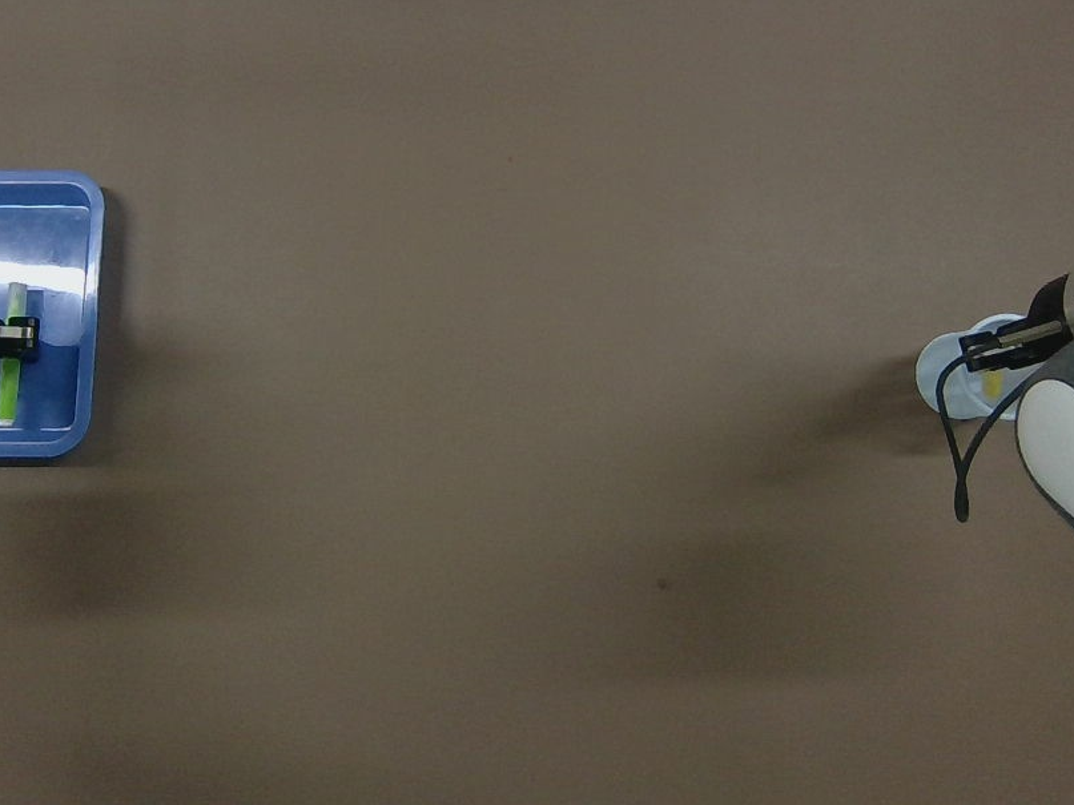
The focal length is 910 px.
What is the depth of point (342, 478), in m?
0.857
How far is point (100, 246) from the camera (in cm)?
86.7
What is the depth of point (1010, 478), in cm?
86.6
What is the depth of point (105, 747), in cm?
81.7
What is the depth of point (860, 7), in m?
0.933
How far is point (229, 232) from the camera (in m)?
0.890
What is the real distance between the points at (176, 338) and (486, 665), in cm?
42.6
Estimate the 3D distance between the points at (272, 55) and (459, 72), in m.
0.191
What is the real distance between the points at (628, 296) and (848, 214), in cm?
23.2
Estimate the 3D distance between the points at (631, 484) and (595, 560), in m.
0.078
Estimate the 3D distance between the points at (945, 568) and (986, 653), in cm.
8.5
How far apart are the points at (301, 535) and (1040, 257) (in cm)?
76.2
